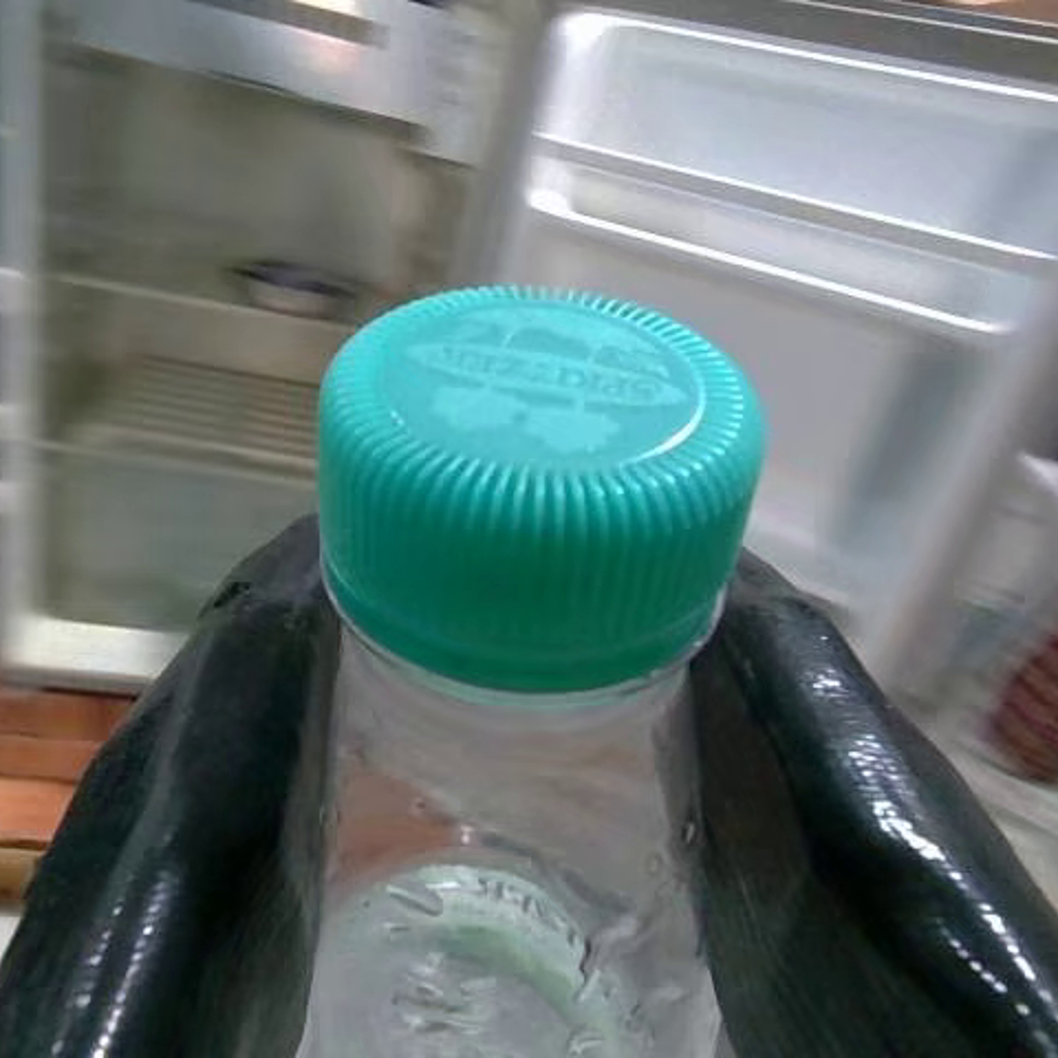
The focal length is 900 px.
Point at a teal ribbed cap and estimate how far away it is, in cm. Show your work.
Location: (541, 457)
Edge pixels: (320, 490), (752, 490)
Size in pixels = 752 - 320 = 432 px
True size ≈ 3.1 cm
Depth = focal length · true size / size in pixels = 900 · 3.1 / 432 = 6.5 cm
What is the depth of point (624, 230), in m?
0.631
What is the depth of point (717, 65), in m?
0.627
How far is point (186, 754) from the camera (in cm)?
6.0
